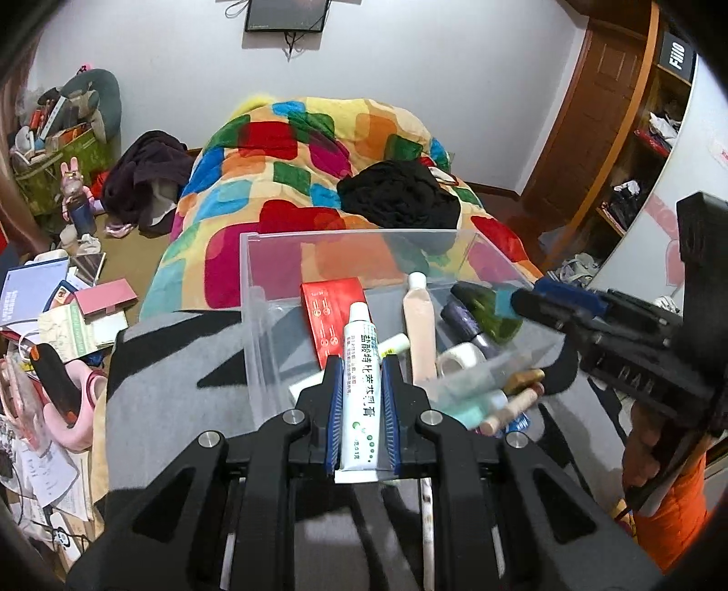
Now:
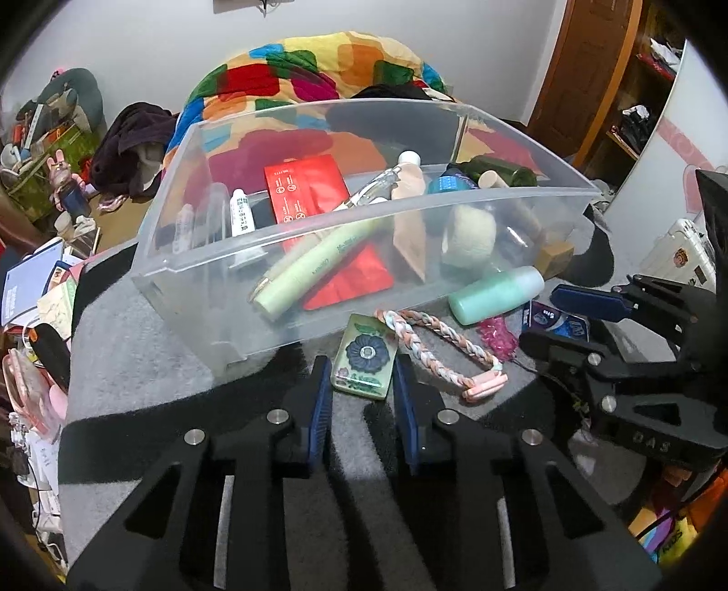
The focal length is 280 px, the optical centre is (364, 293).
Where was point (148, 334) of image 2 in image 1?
[208, 425]
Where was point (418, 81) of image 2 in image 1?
[425, 157]
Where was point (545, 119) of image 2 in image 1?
[539, 190]
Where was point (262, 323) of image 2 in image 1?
hidden
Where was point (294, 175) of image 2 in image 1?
[328, 299]
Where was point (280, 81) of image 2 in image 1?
[299, 144]
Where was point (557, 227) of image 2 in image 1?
[528, 360]
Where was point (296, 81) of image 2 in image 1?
[313, 146]
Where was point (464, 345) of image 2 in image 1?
hidden
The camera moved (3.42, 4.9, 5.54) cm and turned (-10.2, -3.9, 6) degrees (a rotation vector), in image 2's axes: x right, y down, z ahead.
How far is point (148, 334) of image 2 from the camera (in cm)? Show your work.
Match in image 1: (208, 425)
Lens distortion: too large to triangulate
Depth ≈ 12.3 cm
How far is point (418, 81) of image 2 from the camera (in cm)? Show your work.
Match in image 1: (425, 157)
Lens distortion: too large to triangulate
Depth ≈ 68.3 cm
